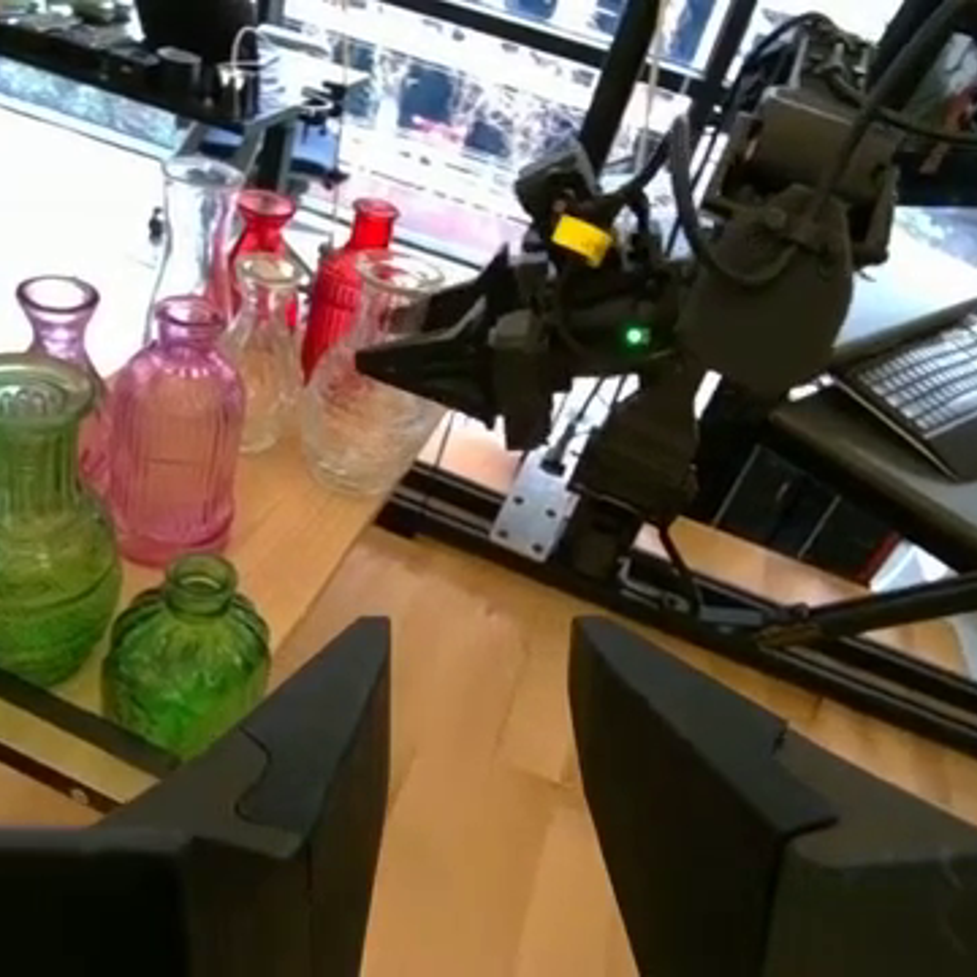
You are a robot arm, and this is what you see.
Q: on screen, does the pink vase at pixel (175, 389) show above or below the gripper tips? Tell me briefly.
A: In the picture, the pink vase at pixel (175, 389) is above the gripper tips.
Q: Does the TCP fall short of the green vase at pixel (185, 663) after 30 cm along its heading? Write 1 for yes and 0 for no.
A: 0
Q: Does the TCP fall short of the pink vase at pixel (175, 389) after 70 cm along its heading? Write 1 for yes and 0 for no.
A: 0
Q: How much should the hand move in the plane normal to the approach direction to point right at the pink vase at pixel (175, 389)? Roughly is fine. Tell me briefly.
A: You'd move 11 cm to the left and 3 cm down.
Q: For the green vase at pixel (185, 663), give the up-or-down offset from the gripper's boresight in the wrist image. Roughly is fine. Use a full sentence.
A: The end-effector-frame vertical offset from the gripper line to the green vase at pixel (185, 663) comes out to 11 cm down.
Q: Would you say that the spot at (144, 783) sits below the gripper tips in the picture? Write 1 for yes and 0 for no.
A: 1.
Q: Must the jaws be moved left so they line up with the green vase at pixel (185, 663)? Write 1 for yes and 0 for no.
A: 1
